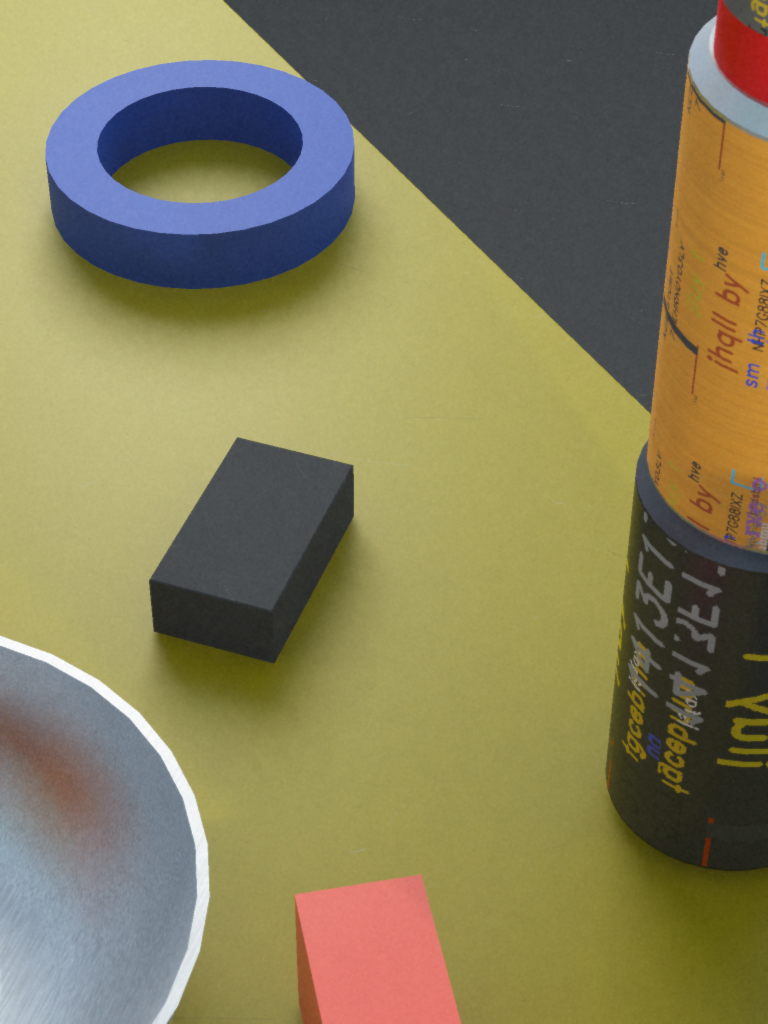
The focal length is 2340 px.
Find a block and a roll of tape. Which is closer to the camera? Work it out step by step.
Block: at (253, 550), depth ≈ 70.7 cm
Roll of tape: at (210, 230), depth ≈ 82.4 cm
Depths: 70.7 < 82.4
Answer: block
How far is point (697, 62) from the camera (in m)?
0.50
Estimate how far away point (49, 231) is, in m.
0.86
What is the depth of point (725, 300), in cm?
51.7
